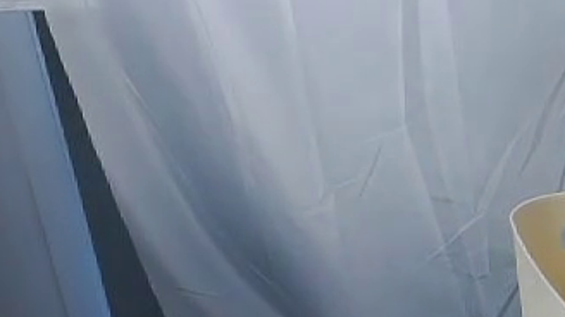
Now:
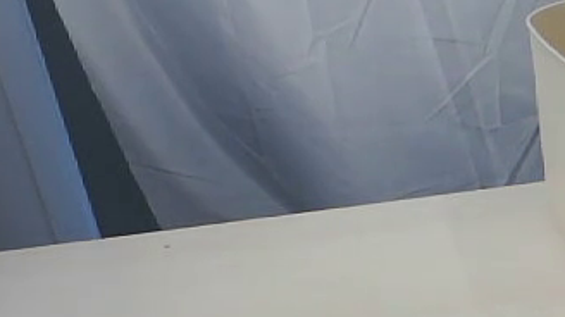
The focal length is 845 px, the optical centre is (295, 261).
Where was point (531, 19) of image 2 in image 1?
[512, 215]
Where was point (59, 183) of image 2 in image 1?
[86, 298]
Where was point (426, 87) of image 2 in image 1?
[423, 237]
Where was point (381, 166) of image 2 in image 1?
[381, 301]
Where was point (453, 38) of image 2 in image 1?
[448, 198]
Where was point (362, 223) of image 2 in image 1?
out of view
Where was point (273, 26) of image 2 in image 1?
[288, 179]
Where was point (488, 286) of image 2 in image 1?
out of view
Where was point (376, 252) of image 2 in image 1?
out of view
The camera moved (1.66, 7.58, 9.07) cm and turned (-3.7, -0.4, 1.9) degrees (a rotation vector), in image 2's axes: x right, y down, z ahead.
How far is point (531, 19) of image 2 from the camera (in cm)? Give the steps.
In image 1: (512, 215)
Lens distortion: small
Without the rotation = (512, 215) rotated by (3.7, 0.4, -1.9) degrees = (517, 153)
Disparity in y = 153 - 19 = 134 px
Pixels from centre = 153 - 261 = -108 px
Depth = (focal length × move down - pixels from centre × move ahead) / disparity = (845 × 7.58 - (-108) × 9.07) / 134 = (6405.1 - (-979.56)) / 134 = 7384.66 / 134 = 55.1 cm
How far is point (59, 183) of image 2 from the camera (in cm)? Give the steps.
In image 1: (86, 298)
Lens distortion: small
Without the rotation = (86, 298) rotated by (3.7, 0.4, -1.9) degrees = (93, 250)
Disparity in y = 250 - 183 = 67 px
Pixels from centre = 250 - 261 = -11 px
Depth = (focal length × move down - pixels from centre × move ahead) / disparity = (845 × 7.58 - (-11) × 9.07) / 67 = (6405.1 - (-99.77)) / 67 = 6504.87 / 67 = 97.1 cm
